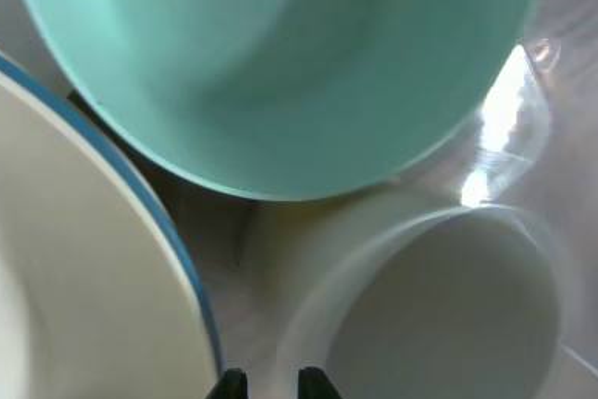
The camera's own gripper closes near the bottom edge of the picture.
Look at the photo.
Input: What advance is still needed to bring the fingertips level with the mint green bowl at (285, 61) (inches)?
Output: Around 3.4 inches forward.
